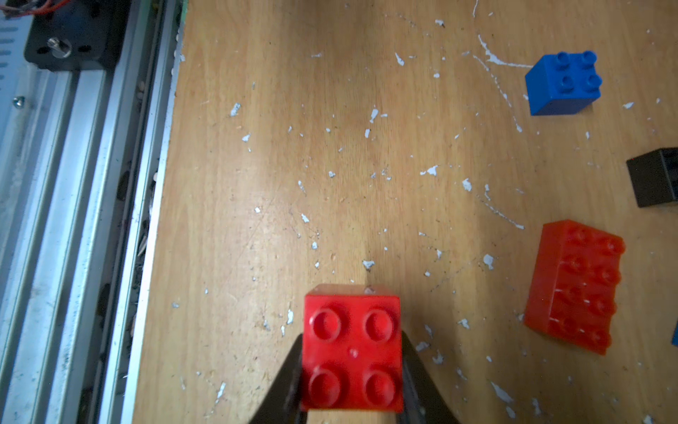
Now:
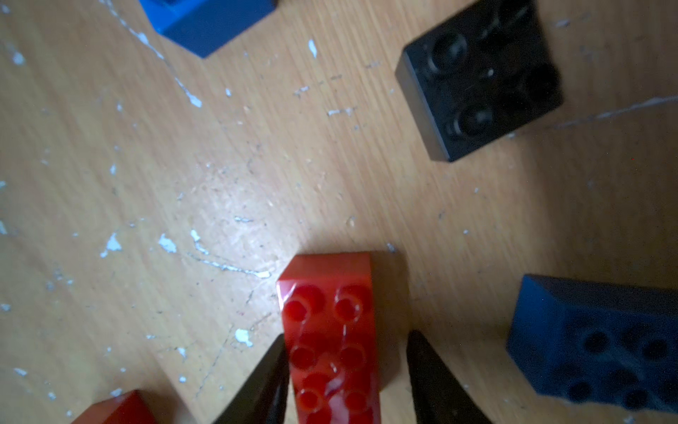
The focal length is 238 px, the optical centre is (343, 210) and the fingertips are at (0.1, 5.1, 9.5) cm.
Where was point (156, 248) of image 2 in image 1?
[458, 184]
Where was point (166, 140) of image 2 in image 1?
[495, 137]
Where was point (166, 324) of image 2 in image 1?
[438, 230]
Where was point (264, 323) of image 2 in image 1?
[507, 257]
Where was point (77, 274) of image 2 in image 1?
[397, 175]
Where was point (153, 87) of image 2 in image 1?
[499, 114]
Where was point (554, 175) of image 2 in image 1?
out of view
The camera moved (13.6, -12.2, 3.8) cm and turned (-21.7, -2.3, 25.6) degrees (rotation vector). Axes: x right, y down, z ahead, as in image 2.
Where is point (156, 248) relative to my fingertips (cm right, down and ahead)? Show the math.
In image 1: (458, 184)
Lens distortion: small
Corrected for the turn = (458, 184) rotated by (21.7, 2.3, -25.6) degrees = (441, 22)
Parallax in x = 441 - 156 = 285 px
Pixels from centre = 441 - 343 = 98 px
Depth = (focal length * move right - pixels from centre * move ahead) / parallax = (238 * 13.6 - 98 * 3.8) / 285 = (3236.8 - 372.4) / 285 = 2864.4 / 285 = 10.1 cm
Right of the camera = (x - centre x) * depth / focal length = (156 - 343) * 10.1 / 238 = -7.9 cm
Down from the camera = (y - centre y) * depth / focal length = (248 - 210) * 10.1 / 238 = 1.6 cm
From the fingertips = (right, down, depth) - fingertips = (-7.9, 1.6, 10.1) - (0.1, 5.1, 9.5) = (-8.0, -3.5, 0.6) cm
If I closed now, would that point be between the fingertips? no
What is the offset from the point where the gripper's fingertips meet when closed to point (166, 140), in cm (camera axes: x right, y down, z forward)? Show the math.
In image 1: (495, 137)
Lens distortion: small
Corrected for the turn = (495, 137) rotated by (21.7, 2.3, -25.6) degrees = (471, -73)
Parallax in x = 471 - 166 = 305 px
Pixels from centre = 471 - 343 = 128 px
Depth = (focal length * move right - pixels from centre * move ahead) / parallax = (238 * 13.6 - 128 * 3.8) / 305 = (3236.8 - 486.4) / 305 = 2750.4 / 305 = 9.0 cm
Right of the camera: about -6.7 cm
Down from the camera: about -2.5 cm
From the fingertips = (right, down, depth) - fingertips = (-6.7, -2.5, 9.0) - (0.1, 5.1, 9.5) = (-6.8, -7.6, -0.5) cm
If I closed now, would that point be between the fingertips? no
